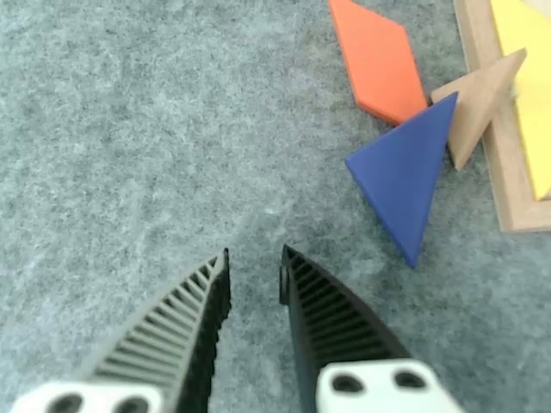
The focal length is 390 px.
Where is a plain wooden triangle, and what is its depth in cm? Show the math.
Pixel: (477, 102)
Endpoints: (447, 84), (495, 112)
Apparent size = √((495 - 447)² + (112 - 84)²) = 56 px
Real size ≈ 2.1 cm
Distance from the camera = focal length × real size / apparent size = 390 × 2.1 / 56 = 14.6 cm
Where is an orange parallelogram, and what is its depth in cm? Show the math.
Pixel: (377, 56)
Endpoints: (347, 67), (411, 48)
Apparent size = √((411 - 347)² + (67 - 48)²) = 67 px
Real size ≈ 2.6 cm
Distance from the camera = focal length × real size / apparent size = 390 × 2.6 / 67 = 15.1 cm
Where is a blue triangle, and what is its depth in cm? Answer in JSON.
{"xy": [405, 171], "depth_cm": 14.3}
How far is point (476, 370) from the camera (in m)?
0.139
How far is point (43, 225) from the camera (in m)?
0.158
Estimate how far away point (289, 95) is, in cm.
16.6
